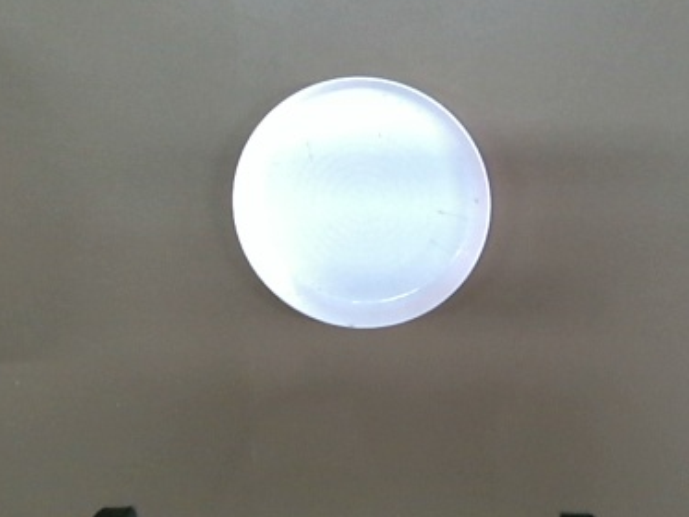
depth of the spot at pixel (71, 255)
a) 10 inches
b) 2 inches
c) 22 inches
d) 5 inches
c
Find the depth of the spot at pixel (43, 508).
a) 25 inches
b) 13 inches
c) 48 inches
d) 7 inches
a
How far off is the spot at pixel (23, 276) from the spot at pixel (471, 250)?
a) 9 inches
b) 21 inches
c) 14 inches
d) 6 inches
c
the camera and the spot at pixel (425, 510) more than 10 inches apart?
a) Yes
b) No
a
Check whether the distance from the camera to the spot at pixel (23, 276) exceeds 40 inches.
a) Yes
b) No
b
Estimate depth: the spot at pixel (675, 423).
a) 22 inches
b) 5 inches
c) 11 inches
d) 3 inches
a
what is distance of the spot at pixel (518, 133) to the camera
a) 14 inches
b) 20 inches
b
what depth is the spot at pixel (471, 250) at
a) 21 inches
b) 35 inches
a
